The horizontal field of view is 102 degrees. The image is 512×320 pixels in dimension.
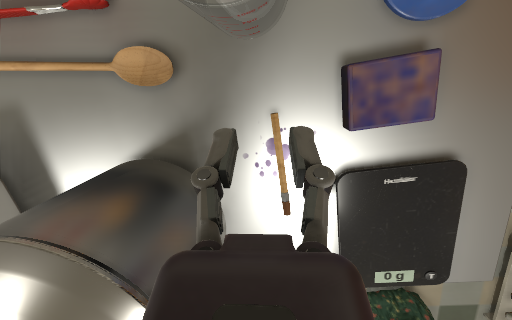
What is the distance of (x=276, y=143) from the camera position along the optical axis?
0.966 ft

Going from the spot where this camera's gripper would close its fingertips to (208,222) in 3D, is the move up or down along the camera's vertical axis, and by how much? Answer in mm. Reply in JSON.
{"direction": "down", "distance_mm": 31}

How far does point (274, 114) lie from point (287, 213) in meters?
0.154

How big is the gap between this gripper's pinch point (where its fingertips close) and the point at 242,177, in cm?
21.2

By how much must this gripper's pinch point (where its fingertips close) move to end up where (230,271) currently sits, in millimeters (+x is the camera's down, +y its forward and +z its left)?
(36, -65, 11)

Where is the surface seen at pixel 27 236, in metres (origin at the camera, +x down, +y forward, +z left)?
(0.057, 0.155, 0.170)

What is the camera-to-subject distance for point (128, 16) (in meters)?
0.267

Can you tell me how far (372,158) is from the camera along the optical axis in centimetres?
30.1

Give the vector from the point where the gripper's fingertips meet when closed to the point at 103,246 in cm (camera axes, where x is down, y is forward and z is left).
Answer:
(7.6, 4.7, 12.6)

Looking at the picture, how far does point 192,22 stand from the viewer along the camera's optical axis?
0.263m

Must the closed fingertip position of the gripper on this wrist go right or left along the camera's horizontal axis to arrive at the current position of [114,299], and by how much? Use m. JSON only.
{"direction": "left", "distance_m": 0.105}

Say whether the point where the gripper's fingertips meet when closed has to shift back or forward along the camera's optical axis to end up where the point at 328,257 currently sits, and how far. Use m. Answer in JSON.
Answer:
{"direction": "back", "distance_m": 0.063}

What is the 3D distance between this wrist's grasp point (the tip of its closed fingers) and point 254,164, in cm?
20.0

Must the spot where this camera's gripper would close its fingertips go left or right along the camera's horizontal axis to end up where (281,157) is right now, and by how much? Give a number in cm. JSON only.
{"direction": "right", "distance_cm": 3.3}

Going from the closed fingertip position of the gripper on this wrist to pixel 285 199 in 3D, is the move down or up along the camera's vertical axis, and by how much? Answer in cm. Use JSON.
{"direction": "down", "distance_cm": 6.7}

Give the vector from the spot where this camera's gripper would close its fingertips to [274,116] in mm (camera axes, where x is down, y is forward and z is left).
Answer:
(-52, 162, -21)

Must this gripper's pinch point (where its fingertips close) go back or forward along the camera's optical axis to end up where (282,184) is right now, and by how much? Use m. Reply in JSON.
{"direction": "forward", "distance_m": 0.193}

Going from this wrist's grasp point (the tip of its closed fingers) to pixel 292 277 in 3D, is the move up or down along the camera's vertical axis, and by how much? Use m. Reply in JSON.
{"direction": "down", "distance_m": 0.036}
